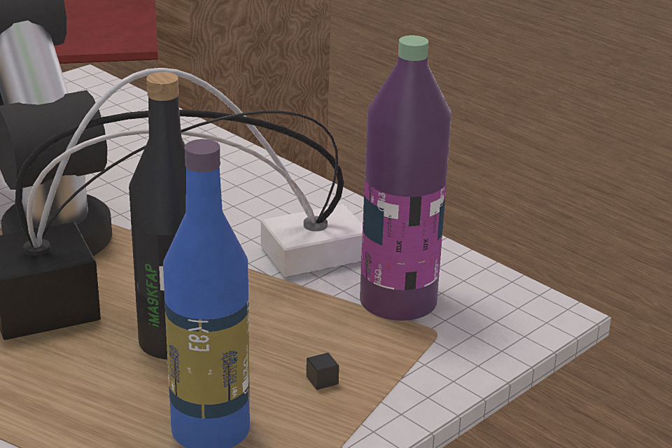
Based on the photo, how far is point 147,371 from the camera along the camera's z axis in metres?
1.28

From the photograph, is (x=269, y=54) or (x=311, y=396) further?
(x=269, y=54)

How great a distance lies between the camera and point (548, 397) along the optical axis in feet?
8.69

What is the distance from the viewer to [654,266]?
3.13m

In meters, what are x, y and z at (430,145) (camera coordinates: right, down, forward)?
(0.097, -0.081, 1.277)

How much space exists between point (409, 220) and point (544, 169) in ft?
7.69

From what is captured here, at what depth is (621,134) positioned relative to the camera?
12.519ft

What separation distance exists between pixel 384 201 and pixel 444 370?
0.19 metres

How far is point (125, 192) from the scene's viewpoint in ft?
5.34

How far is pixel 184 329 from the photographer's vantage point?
111.0 centimetres

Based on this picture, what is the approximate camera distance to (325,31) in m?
2.60

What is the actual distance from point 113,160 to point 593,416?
1.32m

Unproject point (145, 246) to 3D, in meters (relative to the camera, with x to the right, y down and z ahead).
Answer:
(-0.190, 0.022, 1.241)

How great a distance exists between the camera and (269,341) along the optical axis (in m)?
1.33

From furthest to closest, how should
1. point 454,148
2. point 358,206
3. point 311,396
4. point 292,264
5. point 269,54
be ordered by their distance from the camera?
1. point 454,148
2. point 269,54
3. point 358,206
4. point 292,264
5. point 311,396

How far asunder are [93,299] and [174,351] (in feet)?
0.80

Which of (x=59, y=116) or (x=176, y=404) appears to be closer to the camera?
(x=176, y=404)
